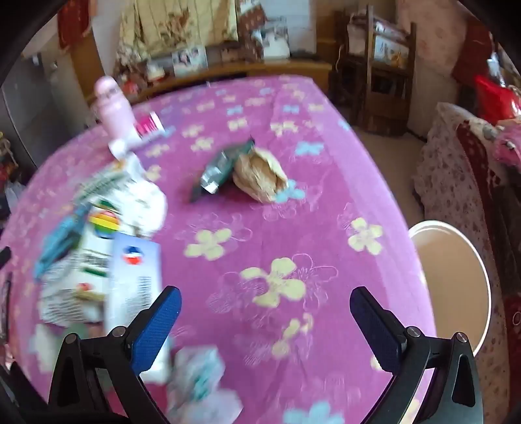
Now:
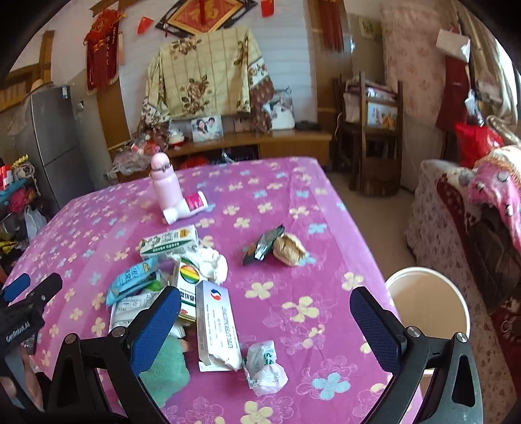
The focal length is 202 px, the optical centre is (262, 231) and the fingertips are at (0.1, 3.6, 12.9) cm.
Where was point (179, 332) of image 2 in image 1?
[96, 314]
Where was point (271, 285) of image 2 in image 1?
[227, 235]
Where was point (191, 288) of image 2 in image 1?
[104, 246]
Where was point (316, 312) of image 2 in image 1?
[301, 290]
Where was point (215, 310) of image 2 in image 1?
[126, 283]
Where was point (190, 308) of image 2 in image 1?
[97, 279]
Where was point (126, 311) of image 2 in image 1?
[52, 283]
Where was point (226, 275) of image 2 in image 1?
[162, 220]
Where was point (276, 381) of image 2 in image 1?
[214, 422]
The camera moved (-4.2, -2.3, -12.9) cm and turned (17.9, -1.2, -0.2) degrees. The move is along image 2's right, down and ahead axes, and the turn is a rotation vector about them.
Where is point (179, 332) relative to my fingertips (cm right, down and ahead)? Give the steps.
Match in image 1: (96, 314)
Lens distortion: too large to triangulate
Estimated depth ≈ 23.1 cm
Right of the camera ≈ -11.2 cm
Down from the camera ≈ 13.6 cm
From the fingertips = (right, down, depth) − fingertips = (-11.2, 13.6, 23.1) − (0.1, 3.6, 12.9) = (-11.3, 10.0, 10.2) cm
Would closing now pinch that exact spot? no
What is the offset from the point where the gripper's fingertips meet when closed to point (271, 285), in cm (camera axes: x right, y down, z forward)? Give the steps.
Match in image 1: (227, 235)
Lens distortion: small
With the camera's turn undone = (227, 235) rotated by (-17.9, 1.2, 0.2) degrees = (229, 300)
Parallax in x = 229 − 271 = -42 px
Pixels from centre = 229 − 262 = -33 px
Depth = (focal length × move right − pixels from centre × move ahead) / parallax = (202 × (-4.2) − (-33) × (-12.9)) / (-42) = (-848.4 − 425.7) / (-42) = -1274.1 / (-42) = 30.3 cm
Right of the camera = (x − centre x) × depth / focal length = (271 − 262) × 30.3 / 202 = 1.3 cm
Down from the camera = (y − centre y) × depth / focal length = (285 − 231) × 30.3 / 202 = 8.1 cm
From the fingertips = (right, down, depth) − fingertips = (1.3, 8.1, 30.3) − (0.1, 3.6, 12.9) = (1.2, 4.5, 17.4) cm
Would closing now pinch that exact spot? no
